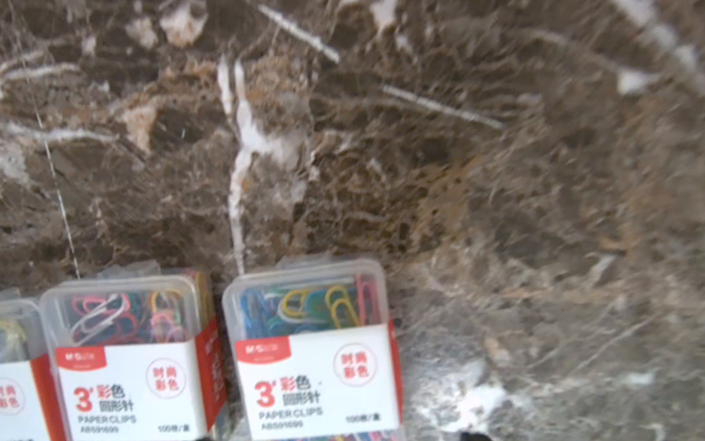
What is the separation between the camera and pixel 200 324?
137 millimetres

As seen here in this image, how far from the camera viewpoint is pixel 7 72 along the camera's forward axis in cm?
14.4

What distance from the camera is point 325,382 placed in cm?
12.9

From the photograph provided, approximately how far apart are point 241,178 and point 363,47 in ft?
0.192

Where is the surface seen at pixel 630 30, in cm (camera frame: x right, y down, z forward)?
(8.4, -5.4, 12.8)

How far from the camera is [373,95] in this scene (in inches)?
5.38

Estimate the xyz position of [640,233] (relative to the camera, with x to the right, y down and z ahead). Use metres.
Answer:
(0.094, 0.004, 0.138)

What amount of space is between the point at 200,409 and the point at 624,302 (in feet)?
0.480

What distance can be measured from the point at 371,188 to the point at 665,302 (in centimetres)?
10.5

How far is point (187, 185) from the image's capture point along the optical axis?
0.480 feet

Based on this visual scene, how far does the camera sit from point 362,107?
0.451 ft

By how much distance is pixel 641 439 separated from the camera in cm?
15.0

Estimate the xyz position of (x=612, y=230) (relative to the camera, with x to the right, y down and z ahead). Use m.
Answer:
(0.085, 0.003, 0.139)

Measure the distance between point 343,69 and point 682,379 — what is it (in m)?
0.152

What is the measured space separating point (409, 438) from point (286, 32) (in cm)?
14.3

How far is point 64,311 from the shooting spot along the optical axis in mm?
133

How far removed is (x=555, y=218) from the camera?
0.139m

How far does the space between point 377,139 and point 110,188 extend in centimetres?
9.9
